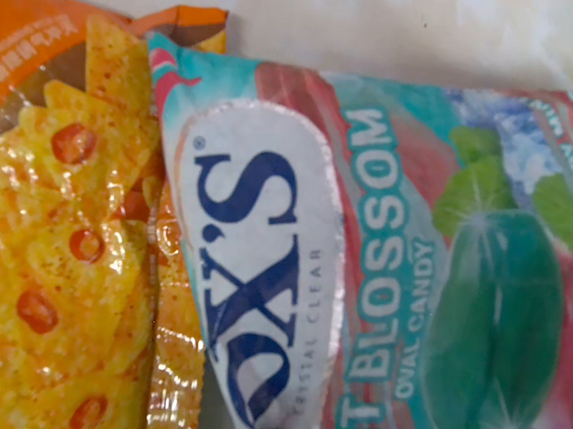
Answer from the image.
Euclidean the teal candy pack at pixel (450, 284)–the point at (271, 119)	2.1 in
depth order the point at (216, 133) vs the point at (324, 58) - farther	the point at (324, 58)
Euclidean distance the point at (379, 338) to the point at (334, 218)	1.0 in
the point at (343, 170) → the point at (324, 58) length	2.1 in
